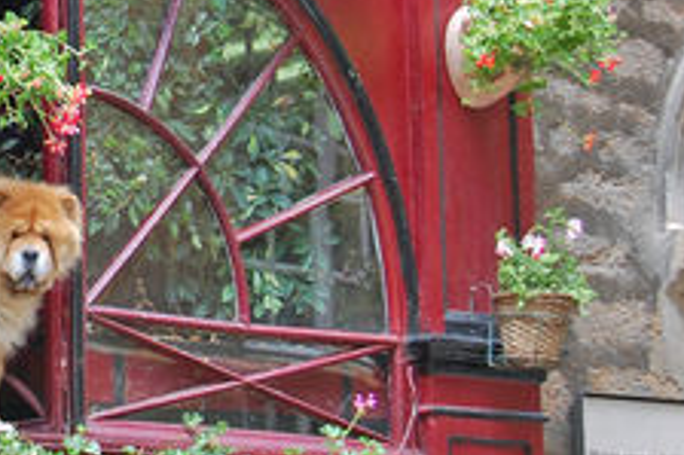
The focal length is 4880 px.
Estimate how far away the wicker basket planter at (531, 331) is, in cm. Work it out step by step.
Edge pixels: (493, 312), (578, 312)
Real size ≈ 26.5 cm
Size in the image = 578 - 493 = 85 px
Distance from the camera = focal length · real size / size in the image = 4880 · 26.5 / 85 = 1521.4 cm
